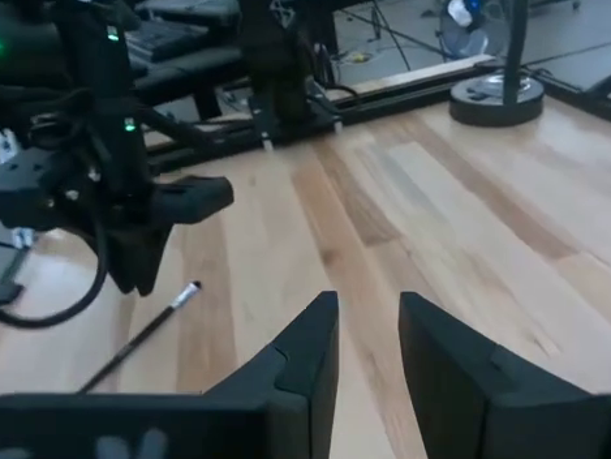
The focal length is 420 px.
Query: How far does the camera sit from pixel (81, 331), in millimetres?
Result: Estimated at 381 millimetres.
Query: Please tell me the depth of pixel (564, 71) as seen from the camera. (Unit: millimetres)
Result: Approximately 2788 millimetres.
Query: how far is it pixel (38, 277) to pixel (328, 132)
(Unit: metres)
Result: I get 0.411 metres.
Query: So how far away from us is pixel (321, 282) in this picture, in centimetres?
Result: Estimated at 37.5 centimetres.
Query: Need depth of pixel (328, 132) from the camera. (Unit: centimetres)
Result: Around 63.2 centimetres.
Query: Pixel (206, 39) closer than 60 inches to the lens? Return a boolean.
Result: true
